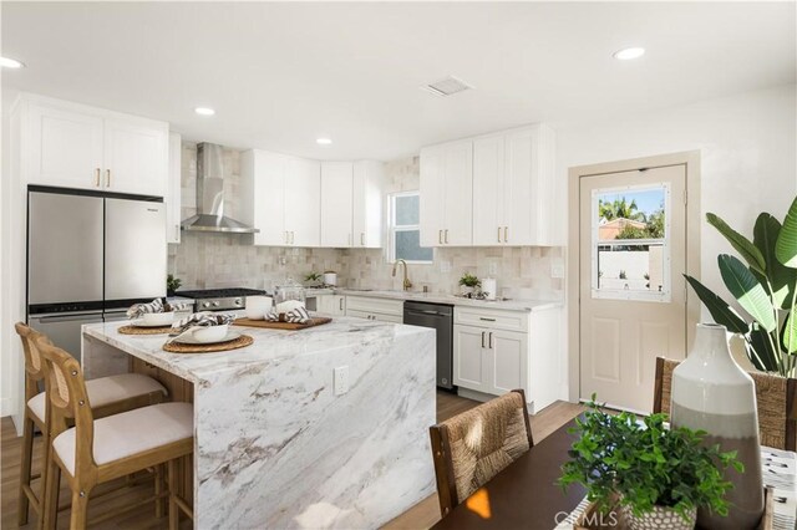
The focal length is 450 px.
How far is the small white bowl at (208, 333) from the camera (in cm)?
184.8
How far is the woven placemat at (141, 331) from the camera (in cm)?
220.9
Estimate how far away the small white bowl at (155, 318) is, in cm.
226.0
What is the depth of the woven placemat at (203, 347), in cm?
182.3
